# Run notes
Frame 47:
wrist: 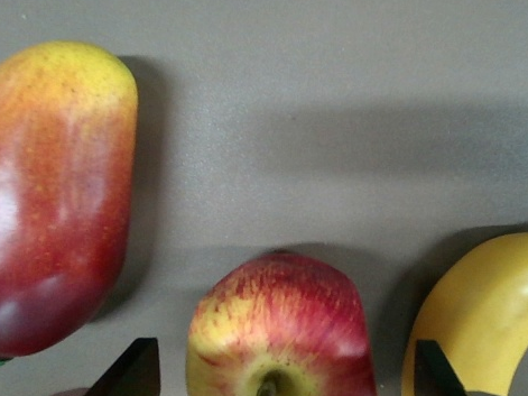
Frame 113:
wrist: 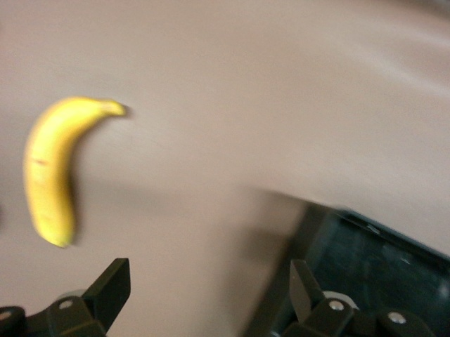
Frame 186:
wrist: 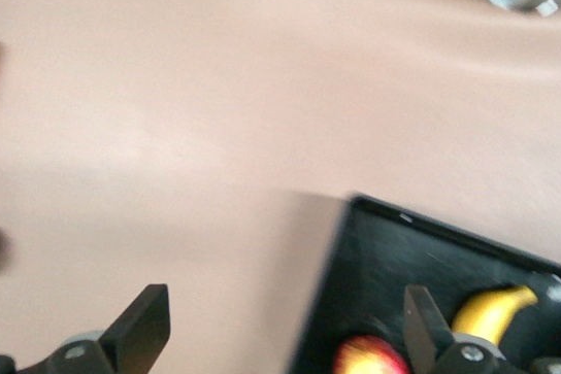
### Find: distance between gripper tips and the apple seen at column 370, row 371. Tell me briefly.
Looks like 10.8 inches.

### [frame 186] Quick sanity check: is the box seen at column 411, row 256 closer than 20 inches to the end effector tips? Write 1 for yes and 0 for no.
1

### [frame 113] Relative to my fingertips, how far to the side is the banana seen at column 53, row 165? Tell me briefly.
7.7 inches to the left.

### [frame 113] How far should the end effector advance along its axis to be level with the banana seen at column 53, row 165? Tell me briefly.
About 6.3 inches along the axis.

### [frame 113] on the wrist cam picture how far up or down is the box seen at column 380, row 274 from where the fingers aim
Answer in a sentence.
The box seen at column 380, row 274 is 3.5 inches down.

